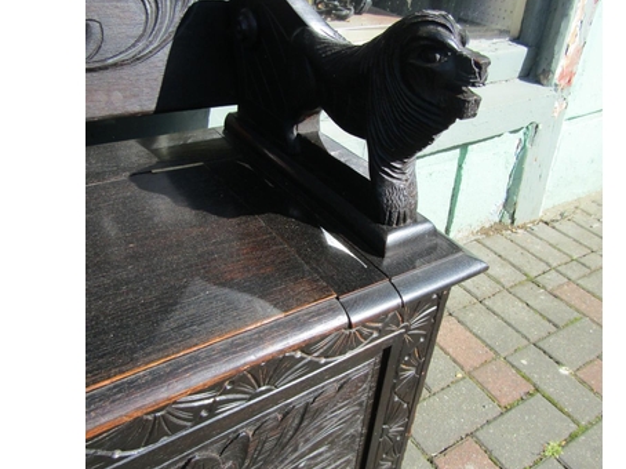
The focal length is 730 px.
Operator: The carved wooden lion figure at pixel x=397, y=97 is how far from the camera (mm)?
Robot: roughly 605 millimeters
